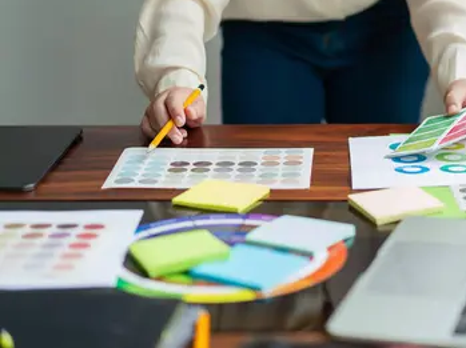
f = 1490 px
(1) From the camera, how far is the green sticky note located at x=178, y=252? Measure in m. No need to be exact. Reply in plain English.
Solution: The estimated depth of the green sticky note located at x=178, y=252 from the camera is 1.10 meters.
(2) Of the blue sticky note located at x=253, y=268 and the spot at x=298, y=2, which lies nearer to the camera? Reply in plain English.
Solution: From the camera's viewpoint, the closer of the blue sticky note located at x=253, y=268 and the spot at x=298, y=2 is the blue sticky note located at x=253, y=268.
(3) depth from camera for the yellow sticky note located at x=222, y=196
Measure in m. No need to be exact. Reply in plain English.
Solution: Along the camera's viewing axis, the yellow sticky note located at x=222, y=196 is 1.24 meters out.
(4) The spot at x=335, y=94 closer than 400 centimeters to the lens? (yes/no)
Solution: yes
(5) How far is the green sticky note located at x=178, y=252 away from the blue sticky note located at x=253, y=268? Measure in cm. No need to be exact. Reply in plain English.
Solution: The segment joining the green sticky note located at x=178, y=252 and the blue sticky note located at x=253, y=268 has a length of 6 centimeters.
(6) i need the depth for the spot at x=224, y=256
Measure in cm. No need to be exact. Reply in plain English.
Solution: From the viewpoint of this photo, the spot at x=224, y=256 is 110 centimeters away.
